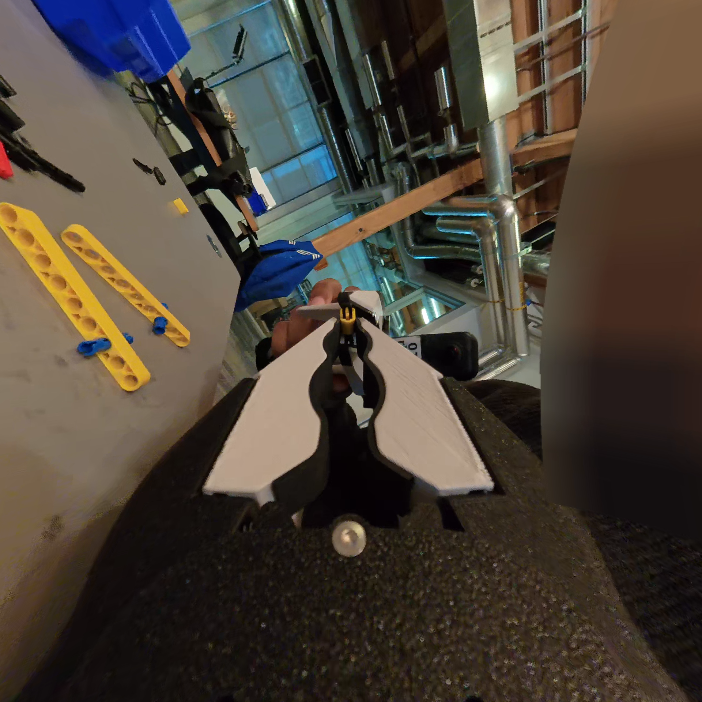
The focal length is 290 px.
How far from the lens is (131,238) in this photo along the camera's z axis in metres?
0.18

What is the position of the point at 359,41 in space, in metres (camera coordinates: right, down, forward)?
(0.107, -3.679, 3.505)

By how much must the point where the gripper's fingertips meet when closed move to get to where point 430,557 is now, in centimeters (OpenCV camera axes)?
(1.3, 4.9, -10.3)

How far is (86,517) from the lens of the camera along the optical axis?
0.08 m

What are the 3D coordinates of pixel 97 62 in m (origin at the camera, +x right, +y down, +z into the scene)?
(-0.278, -0.317, 0.324)

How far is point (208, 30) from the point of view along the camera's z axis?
4.69 meters

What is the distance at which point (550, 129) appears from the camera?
2612 mm

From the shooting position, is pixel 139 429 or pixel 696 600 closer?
pixel 139 429

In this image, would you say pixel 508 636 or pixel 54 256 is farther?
pixel 54 256

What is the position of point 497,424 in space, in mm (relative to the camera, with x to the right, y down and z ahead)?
(40, 20, 79)

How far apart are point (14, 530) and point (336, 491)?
0.25 meters

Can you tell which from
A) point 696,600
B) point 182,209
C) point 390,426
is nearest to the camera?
point 390,426

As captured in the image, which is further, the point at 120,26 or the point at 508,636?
the point at 120,26

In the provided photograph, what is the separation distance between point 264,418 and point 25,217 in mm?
106

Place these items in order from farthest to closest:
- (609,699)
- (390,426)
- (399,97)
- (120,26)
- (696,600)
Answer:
(399,97) → (120,26) → (696,600) → (390,426) → (609,699)

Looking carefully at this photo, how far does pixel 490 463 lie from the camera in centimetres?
6.9

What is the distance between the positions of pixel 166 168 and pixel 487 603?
0.51m

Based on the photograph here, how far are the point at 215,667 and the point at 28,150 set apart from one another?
189 millimetres

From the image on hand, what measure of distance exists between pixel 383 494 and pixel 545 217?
154.05 inches

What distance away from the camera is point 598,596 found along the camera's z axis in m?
0.05

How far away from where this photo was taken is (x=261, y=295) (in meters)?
2.11

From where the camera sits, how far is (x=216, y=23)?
468.1cm

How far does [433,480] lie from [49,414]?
10.3cm

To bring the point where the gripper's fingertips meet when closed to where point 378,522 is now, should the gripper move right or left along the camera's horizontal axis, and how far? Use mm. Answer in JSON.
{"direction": "right", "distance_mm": 22}

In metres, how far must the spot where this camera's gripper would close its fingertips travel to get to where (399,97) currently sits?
4.88

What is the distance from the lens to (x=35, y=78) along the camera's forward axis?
0.17 meters

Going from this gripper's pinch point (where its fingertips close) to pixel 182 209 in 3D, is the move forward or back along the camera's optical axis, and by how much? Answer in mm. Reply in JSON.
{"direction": "forward", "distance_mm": 180}
